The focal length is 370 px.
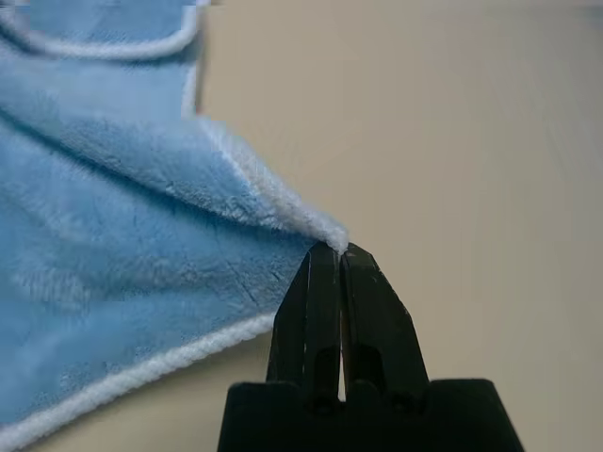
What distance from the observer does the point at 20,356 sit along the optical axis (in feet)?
0.491

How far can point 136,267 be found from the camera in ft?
0.533

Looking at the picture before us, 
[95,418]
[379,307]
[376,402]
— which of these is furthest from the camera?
[95,418]

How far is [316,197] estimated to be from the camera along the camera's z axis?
25.5 centimetres

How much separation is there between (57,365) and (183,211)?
0.082m

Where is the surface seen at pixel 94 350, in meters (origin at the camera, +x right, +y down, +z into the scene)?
(-0.085, 0.053, 0.156)

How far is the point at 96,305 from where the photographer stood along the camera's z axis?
0.161 meters

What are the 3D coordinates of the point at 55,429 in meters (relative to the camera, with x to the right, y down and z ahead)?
(-0.095, 0.081, 0.146)

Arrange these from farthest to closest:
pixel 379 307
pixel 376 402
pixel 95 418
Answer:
pixel 95 418 → pixel 379 307 → pixel 376 402

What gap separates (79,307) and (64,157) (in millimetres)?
72

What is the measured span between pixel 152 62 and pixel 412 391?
219 mm

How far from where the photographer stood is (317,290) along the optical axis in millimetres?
98

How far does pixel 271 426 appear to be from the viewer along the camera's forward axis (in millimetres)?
60

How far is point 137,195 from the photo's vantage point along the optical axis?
0.568 feet

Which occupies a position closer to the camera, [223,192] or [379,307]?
[379,307]

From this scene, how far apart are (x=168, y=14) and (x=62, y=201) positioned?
0.462 feet

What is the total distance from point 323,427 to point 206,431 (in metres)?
0.140

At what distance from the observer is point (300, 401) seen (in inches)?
2.54

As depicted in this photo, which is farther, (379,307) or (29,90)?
(29,90)

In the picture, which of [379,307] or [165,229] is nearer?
[379,307]

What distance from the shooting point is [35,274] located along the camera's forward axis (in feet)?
0.517

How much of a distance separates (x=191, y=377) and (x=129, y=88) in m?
0.154

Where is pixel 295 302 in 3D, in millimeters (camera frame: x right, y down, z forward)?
(0, 20, 97)
